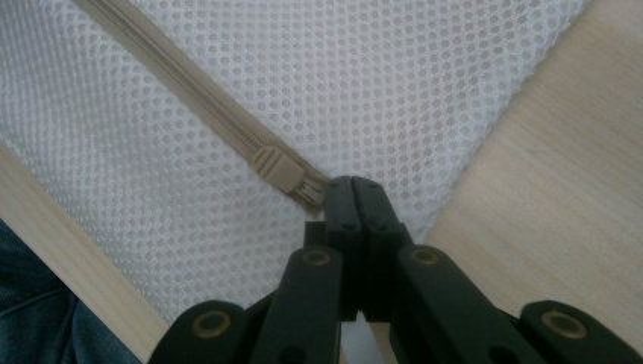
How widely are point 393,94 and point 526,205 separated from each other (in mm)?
58

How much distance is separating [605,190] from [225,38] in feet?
0.459

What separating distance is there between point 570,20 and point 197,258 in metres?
0.143

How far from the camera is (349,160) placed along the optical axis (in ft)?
0.340

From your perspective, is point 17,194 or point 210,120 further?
point 17,194

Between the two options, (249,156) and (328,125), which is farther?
(328,125)

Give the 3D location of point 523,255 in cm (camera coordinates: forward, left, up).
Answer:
(10.9, -6.7, -2.5)

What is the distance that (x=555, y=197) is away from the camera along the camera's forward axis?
108 mm

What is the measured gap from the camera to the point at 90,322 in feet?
0.654

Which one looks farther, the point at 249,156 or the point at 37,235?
the point at 37,235

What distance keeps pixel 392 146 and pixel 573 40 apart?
0.071 metres

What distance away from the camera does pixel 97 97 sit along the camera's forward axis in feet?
0.396

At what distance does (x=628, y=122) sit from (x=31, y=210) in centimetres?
21.5

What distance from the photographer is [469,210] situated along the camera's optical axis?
11.1cm

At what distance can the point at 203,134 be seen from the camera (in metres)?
0.098

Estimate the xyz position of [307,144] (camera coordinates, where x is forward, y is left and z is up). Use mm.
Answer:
(113, 5, 13)

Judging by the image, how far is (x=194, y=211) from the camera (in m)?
0.097

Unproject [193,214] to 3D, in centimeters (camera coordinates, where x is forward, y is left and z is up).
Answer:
(9.7, 3.8, -1.0)

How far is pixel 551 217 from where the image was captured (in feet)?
0.355

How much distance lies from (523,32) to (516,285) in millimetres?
85

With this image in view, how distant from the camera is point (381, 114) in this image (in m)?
0.115
